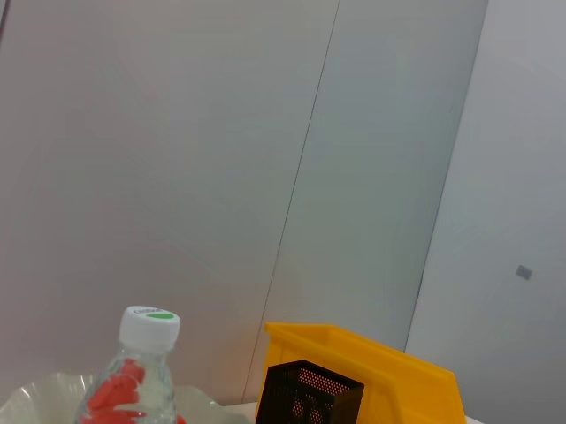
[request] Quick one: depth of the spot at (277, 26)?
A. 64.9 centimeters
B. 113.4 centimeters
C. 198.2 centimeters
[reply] A.
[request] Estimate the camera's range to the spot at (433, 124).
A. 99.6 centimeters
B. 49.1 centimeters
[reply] A.
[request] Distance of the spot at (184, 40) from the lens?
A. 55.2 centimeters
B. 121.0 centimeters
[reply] A.
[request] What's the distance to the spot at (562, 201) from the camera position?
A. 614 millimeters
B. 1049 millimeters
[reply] B.
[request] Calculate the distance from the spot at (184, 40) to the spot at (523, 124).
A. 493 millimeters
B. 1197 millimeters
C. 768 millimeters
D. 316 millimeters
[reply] C.
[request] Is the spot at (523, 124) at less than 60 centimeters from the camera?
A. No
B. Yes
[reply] A.
